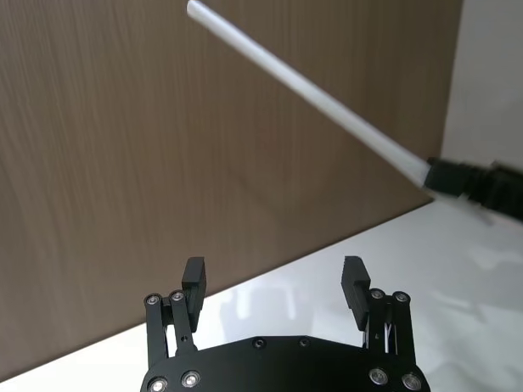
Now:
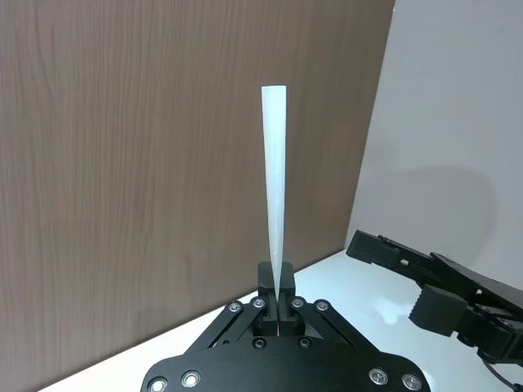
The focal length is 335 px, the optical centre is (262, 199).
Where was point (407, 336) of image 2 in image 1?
[511, 280]
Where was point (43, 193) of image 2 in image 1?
[138, 152]
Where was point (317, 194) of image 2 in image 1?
[398, 140]
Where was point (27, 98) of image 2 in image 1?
[115, 73]
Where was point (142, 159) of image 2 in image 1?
[214, 116]
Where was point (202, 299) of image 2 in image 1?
[286, 248]
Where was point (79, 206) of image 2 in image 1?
[167, 163]
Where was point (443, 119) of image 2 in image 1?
out of view
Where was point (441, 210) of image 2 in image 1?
out of view
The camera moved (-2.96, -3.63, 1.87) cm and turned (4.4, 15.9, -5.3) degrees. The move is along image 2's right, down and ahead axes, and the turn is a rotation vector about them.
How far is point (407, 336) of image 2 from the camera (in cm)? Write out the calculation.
In image 1: (511, 280)
Lens distortion: small
Corrected for the turn = (511, 280) rotated by (-4.4, -15.9, 5.3) degrees = (384, 310)
Disparity in y = 310 − 336 = -26 px
Pixels from centre = 310 − 199 = 111 px
Depth = (focal length × move down − pixels from centre × move ahead) ÷ disparity = (335 × (-3.63) − 111 × 1.87) ÷ (-26) = (-1216.05 − 207.57) ÷ (-26) = -1423.62 ÷ (-26) = 54.8 cm
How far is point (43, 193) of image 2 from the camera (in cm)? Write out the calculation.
In image 1: (138, 152)
Lens distortion: small
Corrected for the turn = (138, 152) rotated by (-4.4, -15.9, 5.3) degrees = (24, 155)
Disparity in y = 155 − 193 = -38 px
Pixels from centre = 155 − 199 = -44 px
Depth = (focal length × move down − pixels from centre × move ahead) ÷ disparity = (335 × (-3.63) − (-44) × 1.87) ÷ (-38) = (-1216.05 − (-82.28)) ÷ (-38) = -1133.77 ÷ (-38) = 29.8 cm
